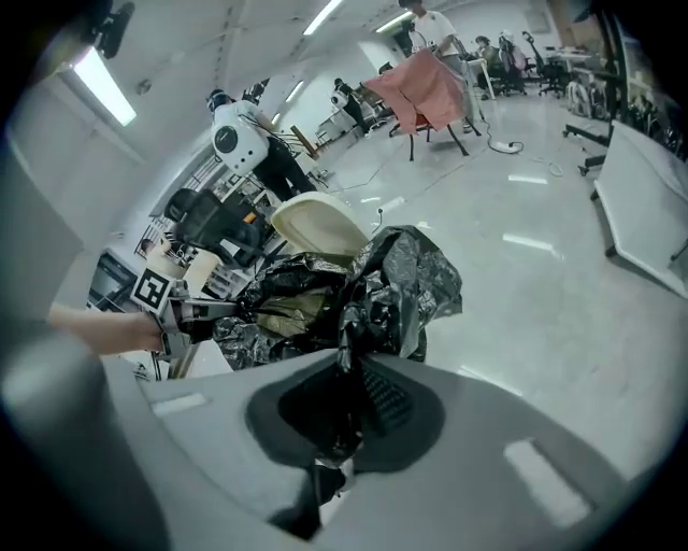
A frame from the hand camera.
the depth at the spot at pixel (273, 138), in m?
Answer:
~0.937 m.
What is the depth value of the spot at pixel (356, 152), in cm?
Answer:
~286.4 cm.
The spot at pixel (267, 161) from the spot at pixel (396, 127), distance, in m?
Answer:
~2.554 m.
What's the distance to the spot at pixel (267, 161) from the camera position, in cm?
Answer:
~100.6 cm.
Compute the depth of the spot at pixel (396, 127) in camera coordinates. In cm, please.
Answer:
~222.6 cm.
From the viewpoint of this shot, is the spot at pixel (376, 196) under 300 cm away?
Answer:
Yes.
